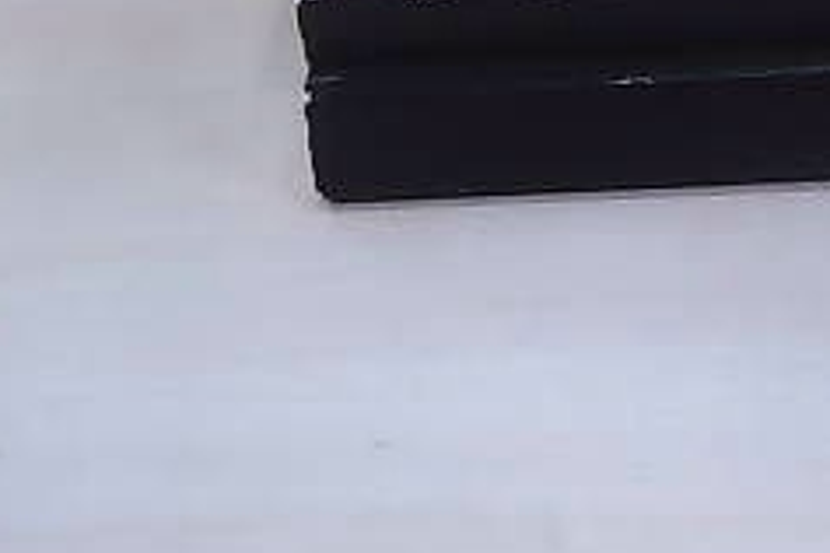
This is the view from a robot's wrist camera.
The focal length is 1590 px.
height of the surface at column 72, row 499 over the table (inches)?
0.0 in
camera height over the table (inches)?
8.0 in
